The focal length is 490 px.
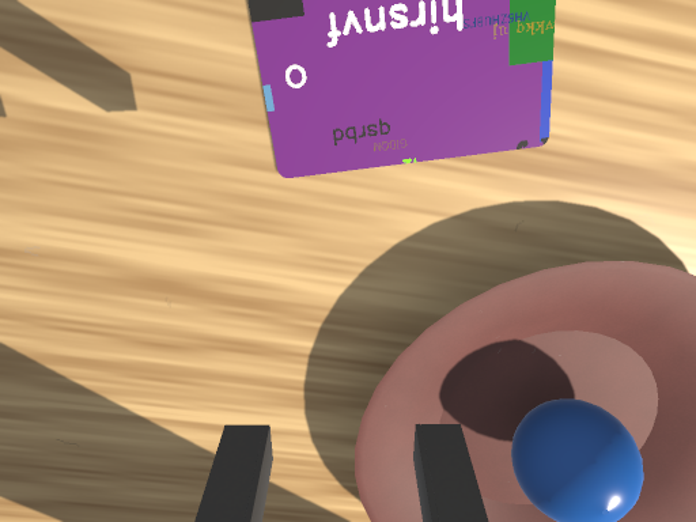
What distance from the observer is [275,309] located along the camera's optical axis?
17.5 centimetres

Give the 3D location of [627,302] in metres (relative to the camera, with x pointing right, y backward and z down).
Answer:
(0.094, -0.166, 0.014)

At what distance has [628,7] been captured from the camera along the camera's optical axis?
141 millimetres

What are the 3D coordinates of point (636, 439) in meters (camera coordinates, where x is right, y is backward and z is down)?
(0.119, -0.203, 0.074)

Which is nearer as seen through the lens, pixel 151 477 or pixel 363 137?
pixel 363 137

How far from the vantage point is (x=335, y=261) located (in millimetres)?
169

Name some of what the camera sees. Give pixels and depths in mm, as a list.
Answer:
- ball (577,462): 158 mm
- plate (536,359): 184 mm
- card (403,79): 146 mm

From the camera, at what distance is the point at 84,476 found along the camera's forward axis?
0.202 m

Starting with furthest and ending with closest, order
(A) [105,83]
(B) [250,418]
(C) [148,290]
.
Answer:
(B) [250,418] → (C) [148,290] → (A) [105,83]

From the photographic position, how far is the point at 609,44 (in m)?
0.145

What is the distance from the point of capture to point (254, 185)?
0.157 m

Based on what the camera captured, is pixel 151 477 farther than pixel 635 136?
Yes

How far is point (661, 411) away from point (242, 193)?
18.3 centimetres

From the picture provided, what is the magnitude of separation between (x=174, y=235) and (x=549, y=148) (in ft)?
0.410

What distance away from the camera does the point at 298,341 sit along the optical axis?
0.181 metres

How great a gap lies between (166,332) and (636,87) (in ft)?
0.573

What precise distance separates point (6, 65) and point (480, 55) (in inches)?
5.36

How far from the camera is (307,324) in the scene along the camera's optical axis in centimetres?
17.8
